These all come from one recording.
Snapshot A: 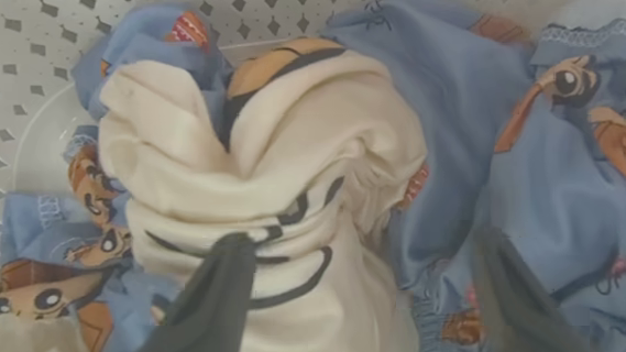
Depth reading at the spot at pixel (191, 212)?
16.7cm
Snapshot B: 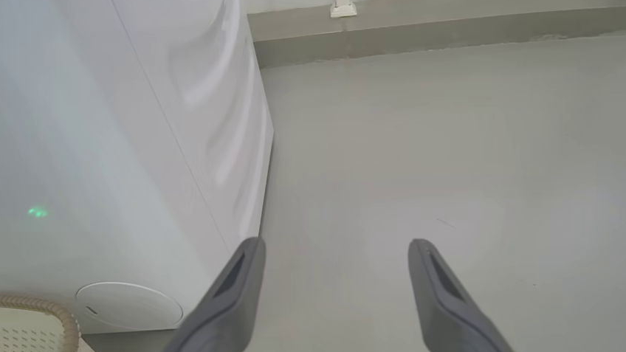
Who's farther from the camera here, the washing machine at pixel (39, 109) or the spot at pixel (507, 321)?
the spot at pixel (507, 321)
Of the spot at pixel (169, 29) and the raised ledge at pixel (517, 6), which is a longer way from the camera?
the raised ledge at pixel (517, 6)
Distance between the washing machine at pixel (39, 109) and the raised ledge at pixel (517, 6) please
112.8cm
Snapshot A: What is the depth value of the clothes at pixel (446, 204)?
20.2cm
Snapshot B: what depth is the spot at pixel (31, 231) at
31.3cm
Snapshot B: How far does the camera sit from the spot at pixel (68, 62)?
21.9cm
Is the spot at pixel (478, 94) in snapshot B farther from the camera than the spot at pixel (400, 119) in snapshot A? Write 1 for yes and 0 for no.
1
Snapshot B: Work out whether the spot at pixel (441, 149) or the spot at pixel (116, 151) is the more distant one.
the spot at pixel (441, 149)
